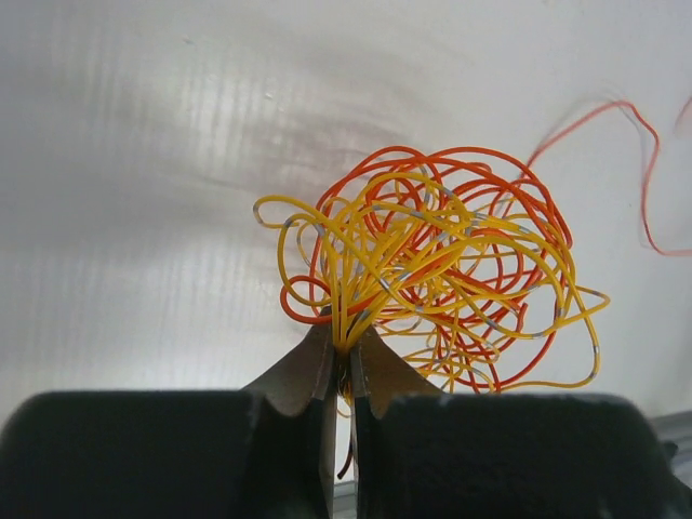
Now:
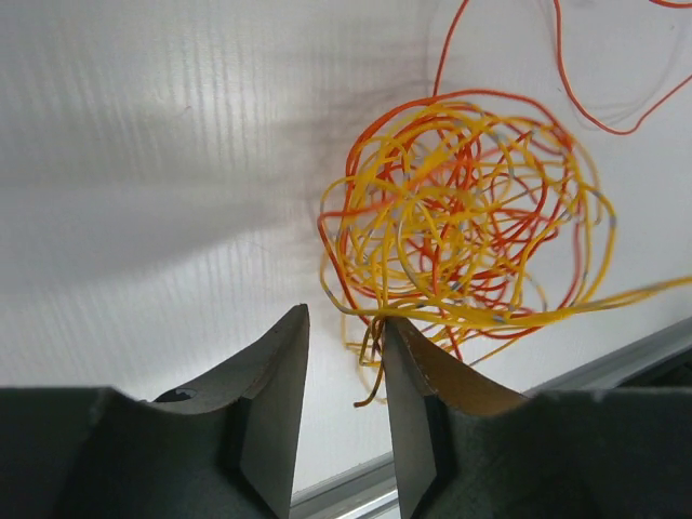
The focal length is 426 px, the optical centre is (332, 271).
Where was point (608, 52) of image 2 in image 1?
[666, 191]
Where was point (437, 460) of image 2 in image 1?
on the gripper
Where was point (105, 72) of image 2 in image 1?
[407, 107]
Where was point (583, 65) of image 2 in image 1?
[650, 195]
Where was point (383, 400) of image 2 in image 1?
hidden
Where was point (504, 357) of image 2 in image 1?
hidden
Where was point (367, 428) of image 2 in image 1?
hidden
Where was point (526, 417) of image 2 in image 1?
on the gripper
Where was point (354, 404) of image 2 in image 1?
hidden
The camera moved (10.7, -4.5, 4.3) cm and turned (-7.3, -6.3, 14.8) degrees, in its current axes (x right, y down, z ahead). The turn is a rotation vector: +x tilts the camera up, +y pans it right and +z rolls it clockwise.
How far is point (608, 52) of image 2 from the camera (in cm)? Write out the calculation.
Match in image 1: (666, 191)
Lens distortion: too large to triangulate
Estimated depth ≈ 23.3 cm
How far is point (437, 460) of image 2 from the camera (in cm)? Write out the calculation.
Match in image 1: it moves with the camera, so can't triangulate
Estimated depth ≈ 6.2 cm
